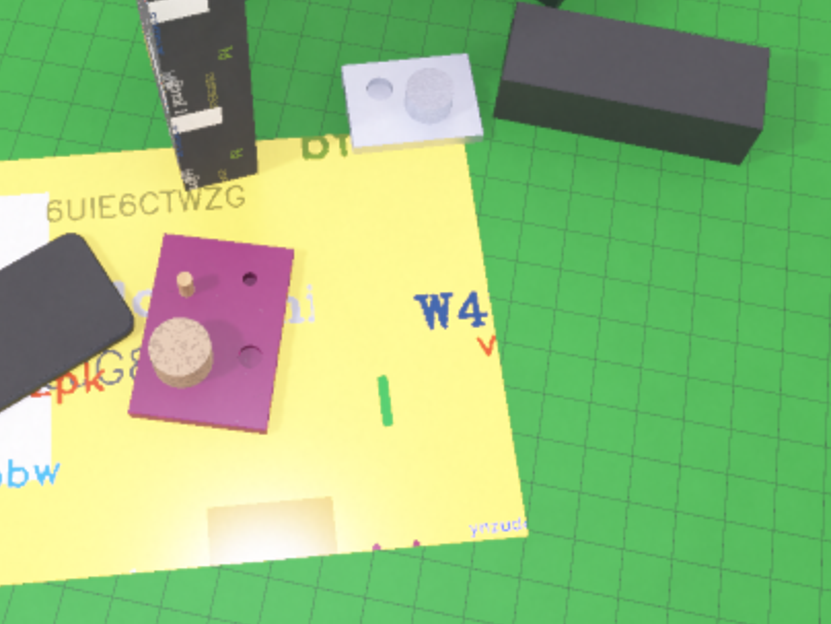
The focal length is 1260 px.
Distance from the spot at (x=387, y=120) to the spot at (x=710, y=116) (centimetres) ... 18.5
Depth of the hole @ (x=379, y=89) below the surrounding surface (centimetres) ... 0.6
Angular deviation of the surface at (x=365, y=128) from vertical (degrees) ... 90
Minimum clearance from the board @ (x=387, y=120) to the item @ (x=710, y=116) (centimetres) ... 0.9
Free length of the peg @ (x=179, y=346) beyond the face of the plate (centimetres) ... 2.0
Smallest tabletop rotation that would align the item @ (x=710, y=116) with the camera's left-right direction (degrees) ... 11
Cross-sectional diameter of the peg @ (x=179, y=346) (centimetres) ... 3.3
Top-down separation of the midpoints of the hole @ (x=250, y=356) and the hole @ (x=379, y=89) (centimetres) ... 18.8
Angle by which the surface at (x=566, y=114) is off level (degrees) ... 90
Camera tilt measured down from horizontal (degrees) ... 67
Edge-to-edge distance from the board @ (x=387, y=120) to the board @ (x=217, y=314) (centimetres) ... 7.4
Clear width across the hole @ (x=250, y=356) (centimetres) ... 1.4
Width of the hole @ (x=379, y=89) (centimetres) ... 1.6
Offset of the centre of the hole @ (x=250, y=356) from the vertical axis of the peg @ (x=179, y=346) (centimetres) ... 3.7
